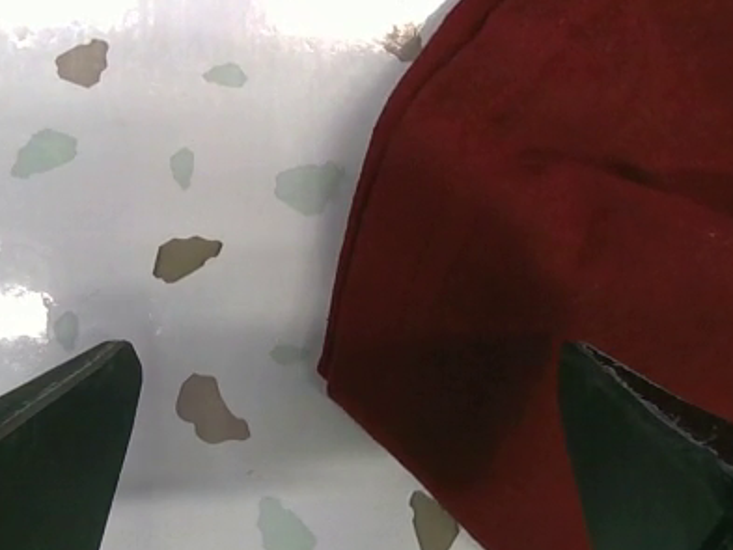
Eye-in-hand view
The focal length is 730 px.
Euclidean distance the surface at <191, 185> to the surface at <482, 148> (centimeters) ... 6.3
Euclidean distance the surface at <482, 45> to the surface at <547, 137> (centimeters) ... 2.6
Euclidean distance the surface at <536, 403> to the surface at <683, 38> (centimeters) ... 9.2
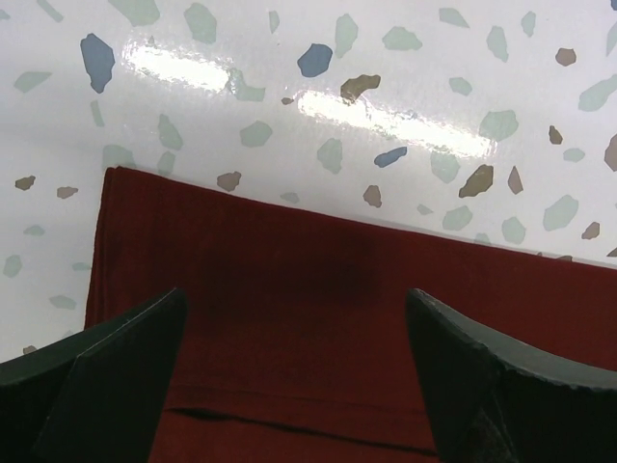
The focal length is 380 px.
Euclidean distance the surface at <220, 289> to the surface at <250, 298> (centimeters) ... 1.5
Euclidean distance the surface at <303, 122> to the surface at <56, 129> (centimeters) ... 10.3
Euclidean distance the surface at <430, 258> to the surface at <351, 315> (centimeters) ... 4.8
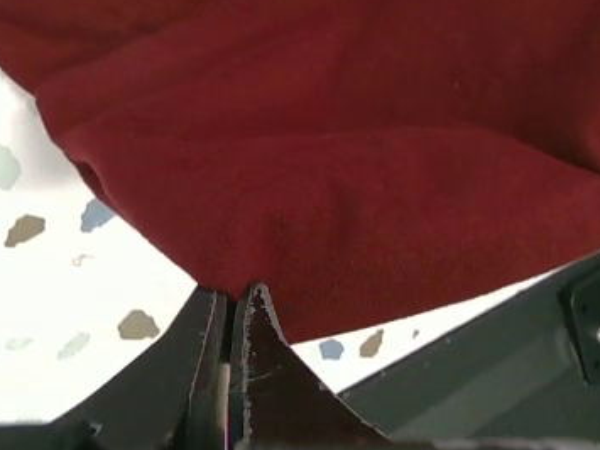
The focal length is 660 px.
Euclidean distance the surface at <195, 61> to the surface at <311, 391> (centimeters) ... 20.0
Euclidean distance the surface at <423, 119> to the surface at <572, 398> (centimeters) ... 28.6
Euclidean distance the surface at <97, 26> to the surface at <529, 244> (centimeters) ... 19.3
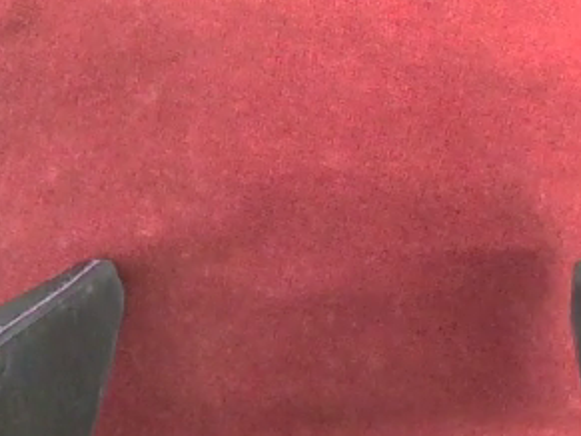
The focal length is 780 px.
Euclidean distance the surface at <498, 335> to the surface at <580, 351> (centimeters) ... 2.5
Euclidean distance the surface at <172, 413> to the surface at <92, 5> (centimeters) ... 8.2
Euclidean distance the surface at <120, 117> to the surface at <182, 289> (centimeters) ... 3.6
